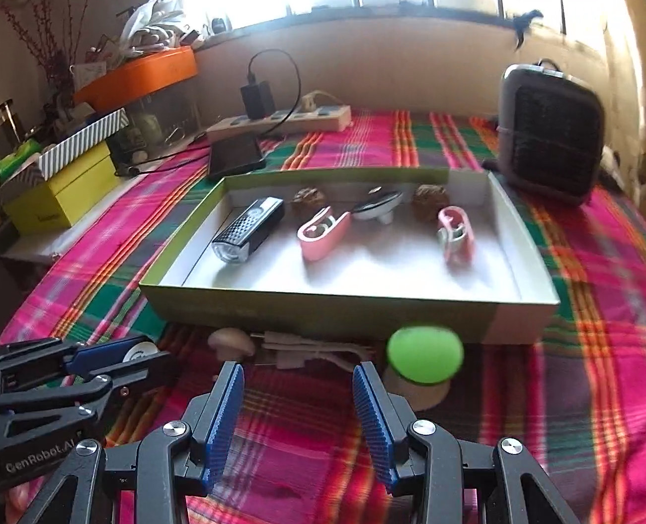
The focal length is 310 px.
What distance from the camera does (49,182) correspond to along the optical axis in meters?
0.313

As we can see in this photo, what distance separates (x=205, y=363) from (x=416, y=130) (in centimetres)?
43.3

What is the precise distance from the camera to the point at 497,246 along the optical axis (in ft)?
0.684

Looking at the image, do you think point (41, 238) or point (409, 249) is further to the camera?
point (41, 238)

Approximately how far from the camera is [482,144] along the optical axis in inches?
14.97

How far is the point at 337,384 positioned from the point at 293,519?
7.2cm

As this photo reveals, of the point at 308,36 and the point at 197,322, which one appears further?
the point at 308,36

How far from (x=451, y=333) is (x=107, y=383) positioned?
0.527 feet

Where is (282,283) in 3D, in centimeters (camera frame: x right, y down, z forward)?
(-2.8, 1.4, 20.5)

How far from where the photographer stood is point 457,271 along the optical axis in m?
0.194

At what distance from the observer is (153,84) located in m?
0.443

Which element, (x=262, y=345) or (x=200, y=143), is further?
(x=200, y=143)

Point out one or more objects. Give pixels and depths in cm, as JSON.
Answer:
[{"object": "green mushroom toy", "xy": [424, 354], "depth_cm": 12.2}]

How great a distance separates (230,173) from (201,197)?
0.053 metres

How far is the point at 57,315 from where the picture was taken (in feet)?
0.705

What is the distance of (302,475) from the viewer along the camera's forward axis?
112 millimetres

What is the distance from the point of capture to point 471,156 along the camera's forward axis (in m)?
0.345

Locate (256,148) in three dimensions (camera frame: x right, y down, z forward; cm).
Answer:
(-9.1, -16.2, 40.4)
